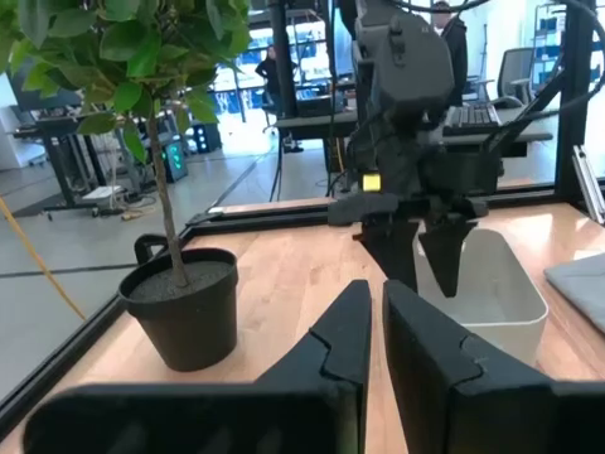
- depth check: pixel (51, 255) beyond pixel (541, 352)?
A. No
B. Yes
- B
- Quick one: depth of pixel (203, 32)?
A. 32.9 centimetres
B. 49.1 centimetres
C. 73.4 centimetres
- A
- I'd like to know which is nearer the camera: pixel (290, 149) or pixel (81, 85).
A. pixel (81, 85)
B. pixel (290, 149)
- A
